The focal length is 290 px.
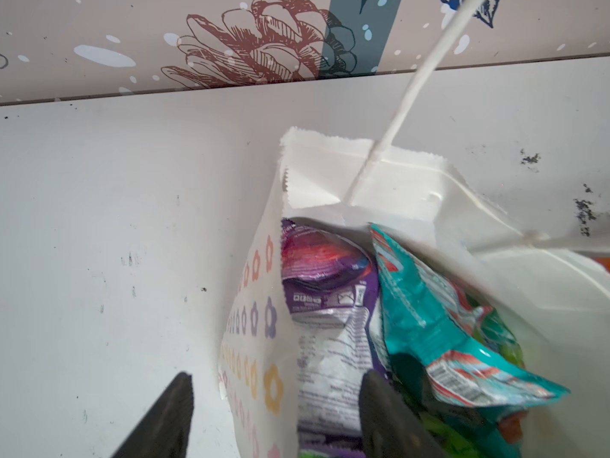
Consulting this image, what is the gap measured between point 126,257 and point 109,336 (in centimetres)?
8.8

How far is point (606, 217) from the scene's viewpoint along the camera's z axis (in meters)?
0.420

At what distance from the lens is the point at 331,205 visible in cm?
18.3

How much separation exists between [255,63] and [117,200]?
0.253 metres

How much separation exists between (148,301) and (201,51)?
0.301 m

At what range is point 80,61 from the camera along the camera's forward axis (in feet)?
1.091

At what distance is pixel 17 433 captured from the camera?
0.960 feet

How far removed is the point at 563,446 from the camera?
0.177 metres

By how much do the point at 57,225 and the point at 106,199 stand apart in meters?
0.066

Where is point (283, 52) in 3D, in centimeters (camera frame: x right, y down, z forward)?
(-3.0, -22.2, 38.0)

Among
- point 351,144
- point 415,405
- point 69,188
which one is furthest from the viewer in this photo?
point 69,188

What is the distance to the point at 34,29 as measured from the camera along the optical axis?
0.286 meters

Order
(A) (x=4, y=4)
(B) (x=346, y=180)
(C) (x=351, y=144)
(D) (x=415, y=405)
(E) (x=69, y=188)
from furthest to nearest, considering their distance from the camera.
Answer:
(E) (x=69, y=188) → (A) (x=4, y=4) → (D) (x=415, y=405) → (B) (x=346, y=180) → (C) (x=351, y=144)

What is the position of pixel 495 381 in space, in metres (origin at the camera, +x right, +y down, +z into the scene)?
(0.096, 0.072, 0.161)

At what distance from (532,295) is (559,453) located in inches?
3.36

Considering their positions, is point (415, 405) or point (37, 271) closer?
point (415, 405)

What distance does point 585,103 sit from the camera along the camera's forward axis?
451 millimetres

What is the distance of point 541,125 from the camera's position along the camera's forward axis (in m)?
0.437

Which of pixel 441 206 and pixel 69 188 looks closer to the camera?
pixel 441 206

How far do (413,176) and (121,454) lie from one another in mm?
146

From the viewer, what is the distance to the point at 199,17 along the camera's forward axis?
0.312m

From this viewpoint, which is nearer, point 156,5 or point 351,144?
point 351,144

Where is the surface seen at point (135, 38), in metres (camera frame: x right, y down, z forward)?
(-0.203, -0.213, 0.321)
